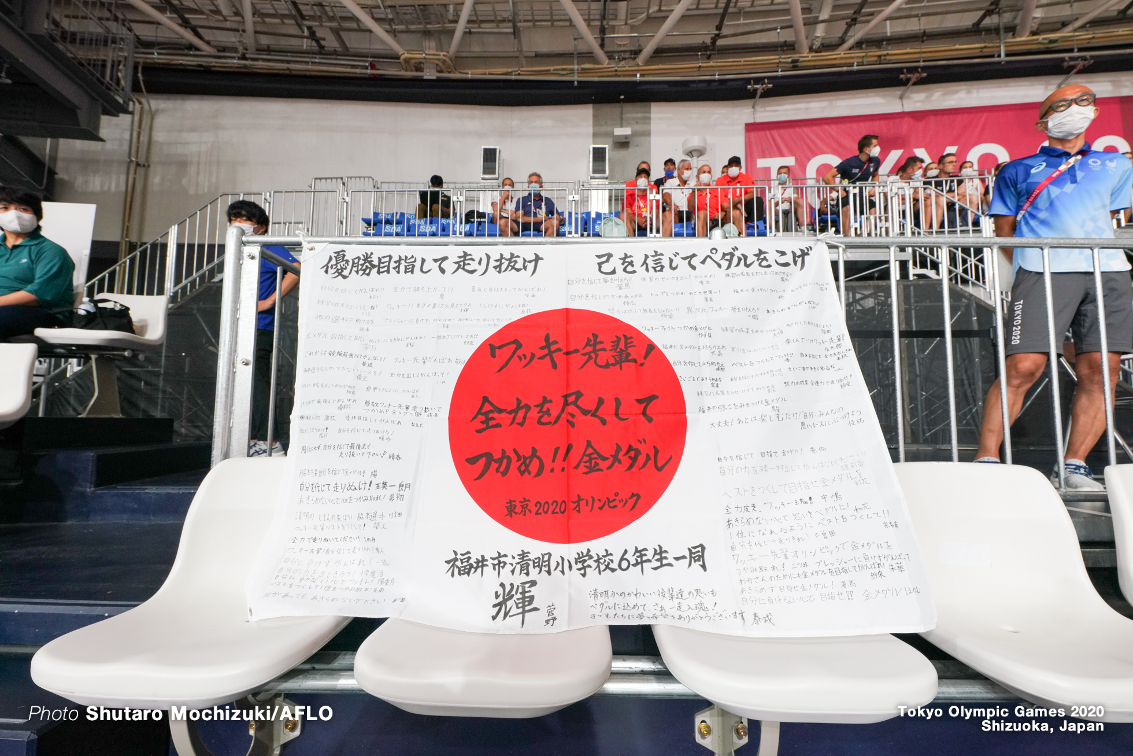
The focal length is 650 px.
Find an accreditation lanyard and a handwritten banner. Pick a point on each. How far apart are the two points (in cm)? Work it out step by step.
Accreditation lanyard: at (1048, 181), depth ≈ 194.1 cm
Handwritten banner: at (588, 443), depth ≈ 126.0 cm
Offset across the image ≈ 156.5 cm
Depth offset = 194.1 - 126.0 = 68.1 cm
Distance = √(offset across the image² + depth offset²) = √(156.5² + 68.1²) = 170.7 cm
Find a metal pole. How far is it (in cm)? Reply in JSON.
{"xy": [226, 345], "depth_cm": 148.6}
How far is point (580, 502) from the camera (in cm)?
122.8
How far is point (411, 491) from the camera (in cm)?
124.2
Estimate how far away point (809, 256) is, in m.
1.34
